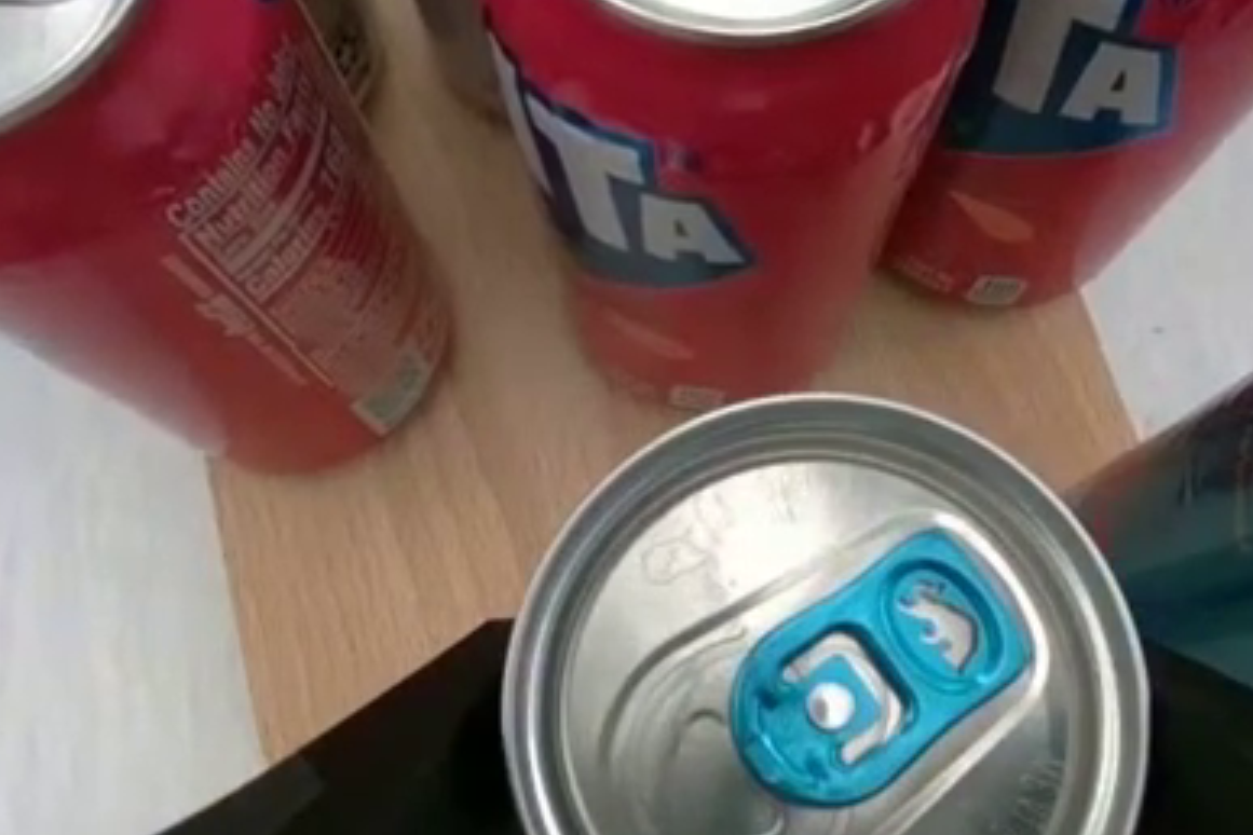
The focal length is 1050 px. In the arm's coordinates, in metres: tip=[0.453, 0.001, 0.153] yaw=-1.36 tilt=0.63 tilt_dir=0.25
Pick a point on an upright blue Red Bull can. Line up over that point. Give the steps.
Upright blue Red Bull can: at (827, 720)
Where the gripper would land: (797, 695)
Offset right in the image ≈ 0.001 m
Offset up in the image ≈ -0.005 m
Image right, in the arm's axes = (cos(yaw), sin(yaw)) = (cos(-1.36), sin(-1.36)) = (0.209, -0.978)
Image up, in the arm's axes = (-sin(yaw), cos(yaw)) = (0.978, 0.209)
Move = offset right · image right + offset up · image up = 0.001 · (0.209, -0.978) + (-0.005) · (0.978, 0.209) = (-0.005, -0.002) m
New position = tip + move = (0.453, 0.001) + (-0.005, -0.002) = (0.448, -0.001) m
Length of the move = √((-0.005)² + (-0.002)²) = 0.005 m
Lined up before the move (within 0.02 m)? 0.005 < 0.02, so yes
